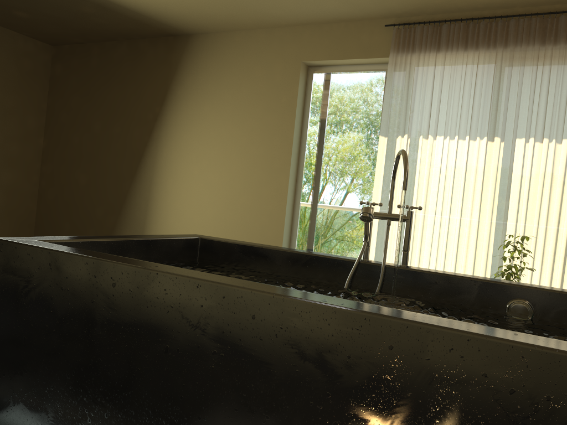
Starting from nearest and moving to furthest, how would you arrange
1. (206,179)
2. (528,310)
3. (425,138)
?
(528,310) < (425,138) < (206,179)

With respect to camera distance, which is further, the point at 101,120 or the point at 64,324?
the point at 101,120

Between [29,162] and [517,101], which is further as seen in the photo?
[29,162]

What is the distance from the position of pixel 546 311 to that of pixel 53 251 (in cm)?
163

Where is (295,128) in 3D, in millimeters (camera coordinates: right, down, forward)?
(119, -731, 4700)

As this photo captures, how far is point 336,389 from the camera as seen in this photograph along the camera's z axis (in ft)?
3.38

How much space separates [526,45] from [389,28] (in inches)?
44.2

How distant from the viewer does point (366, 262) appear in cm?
202

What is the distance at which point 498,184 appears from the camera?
12.5 feet

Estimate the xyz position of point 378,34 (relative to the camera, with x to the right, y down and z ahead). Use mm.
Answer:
(839, -1511, 4336)

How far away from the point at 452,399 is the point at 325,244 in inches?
147

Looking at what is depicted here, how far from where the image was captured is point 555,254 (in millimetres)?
3606

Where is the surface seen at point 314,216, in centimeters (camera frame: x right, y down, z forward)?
(30, 11, 472)

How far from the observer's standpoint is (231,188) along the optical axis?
497 centimetres

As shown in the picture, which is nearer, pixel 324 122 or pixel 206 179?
pixel 324 122

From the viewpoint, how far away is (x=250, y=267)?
2263mm

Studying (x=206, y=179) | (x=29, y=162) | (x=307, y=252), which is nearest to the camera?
(x=307, y=252)

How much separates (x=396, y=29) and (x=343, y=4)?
1.69ft

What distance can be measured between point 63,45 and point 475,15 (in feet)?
16.0

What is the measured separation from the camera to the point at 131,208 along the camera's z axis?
557 cm

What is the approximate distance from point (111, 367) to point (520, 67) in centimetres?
366

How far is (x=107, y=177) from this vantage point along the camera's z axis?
5.76 metres

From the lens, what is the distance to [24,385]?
1.48 metres
